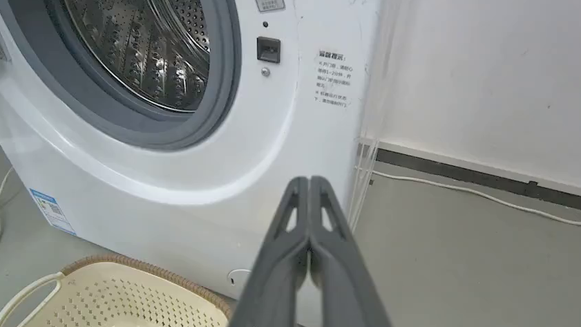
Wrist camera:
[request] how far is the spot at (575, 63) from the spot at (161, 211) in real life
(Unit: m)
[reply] 0.824 meters
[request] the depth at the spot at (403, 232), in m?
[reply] 0.768 meters
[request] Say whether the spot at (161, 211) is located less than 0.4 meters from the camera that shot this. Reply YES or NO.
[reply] NO
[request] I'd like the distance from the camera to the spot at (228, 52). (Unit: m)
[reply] 0.332 meters
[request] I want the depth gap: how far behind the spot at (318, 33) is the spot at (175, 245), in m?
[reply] 0.292 meters
